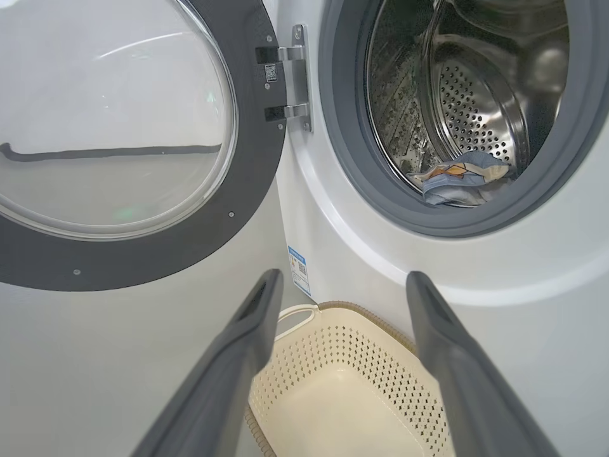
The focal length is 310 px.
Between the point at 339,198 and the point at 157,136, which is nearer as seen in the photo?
the point at 157,136

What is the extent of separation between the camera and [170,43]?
36.9cm

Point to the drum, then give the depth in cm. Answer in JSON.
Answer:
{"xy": [474, 101], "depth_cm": 55.9}

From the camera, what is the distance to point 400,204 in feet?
1.317

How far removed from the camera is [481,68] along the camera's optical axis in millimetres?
529

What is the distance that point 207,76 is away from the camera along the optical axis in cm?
40.0

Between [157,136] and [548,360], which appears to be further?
[157,136]

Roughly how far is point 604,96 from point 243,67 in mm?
380

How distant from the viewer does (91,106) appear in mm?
366

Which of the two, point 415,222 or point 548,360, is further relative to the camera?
point 415,222

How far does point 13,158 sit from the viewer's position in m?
0.352

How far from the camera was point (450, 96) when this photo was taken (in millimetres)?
581

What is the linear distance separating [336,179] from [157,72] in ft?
0.874

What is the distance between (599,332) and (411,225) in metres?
0.211

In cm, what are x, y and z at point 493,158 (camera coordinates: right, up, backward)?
(27.9, 10.4, -43.3)

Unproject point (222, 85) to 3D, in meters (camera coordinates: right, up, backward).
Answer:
(-0.106, 0.185, -0.411)

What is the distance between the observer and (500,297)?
0.996 ft

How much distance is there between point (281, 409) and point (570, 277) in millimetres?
448
